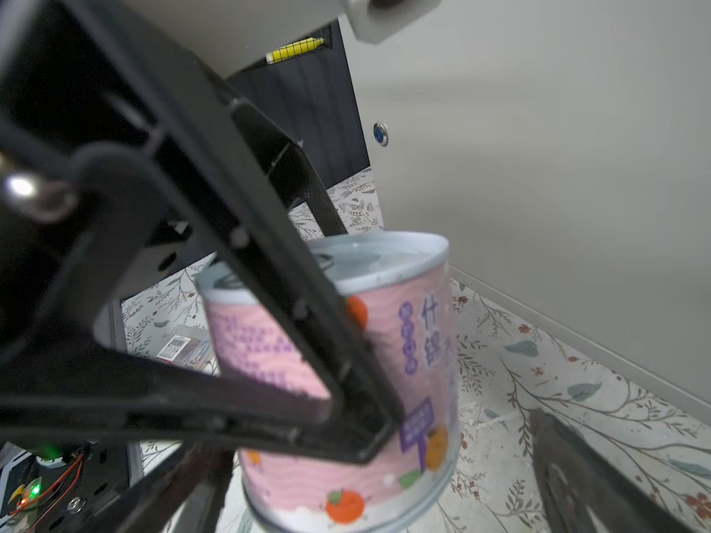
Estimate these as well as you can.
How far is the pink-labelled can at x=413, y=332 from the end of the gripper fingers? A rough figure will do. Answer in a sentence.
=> The straight-line distance between the gripper tips and the pink-labelled can at x=413, y=332 is 4 centimetres.
